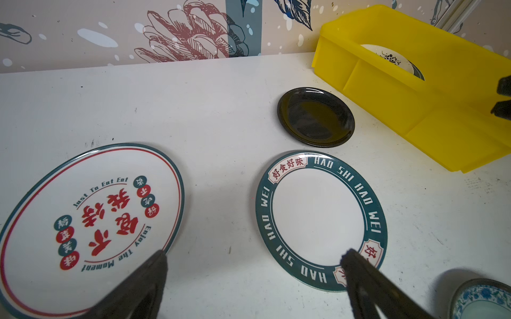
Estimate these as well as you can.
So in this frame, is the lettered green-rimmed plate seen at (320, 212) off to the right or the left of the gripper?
right

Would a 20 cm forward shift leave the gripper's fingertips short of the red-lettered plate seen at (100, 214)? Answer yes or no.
no

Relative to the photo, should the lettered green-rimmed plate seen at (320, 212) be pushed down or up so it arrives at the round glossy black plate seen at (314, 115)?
up

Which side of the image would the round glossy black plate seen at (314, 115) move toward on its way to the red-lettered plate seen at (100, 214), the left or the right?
left

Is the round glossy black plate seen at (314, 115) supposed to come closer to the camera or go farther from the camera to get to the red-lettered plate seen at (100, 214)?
closer

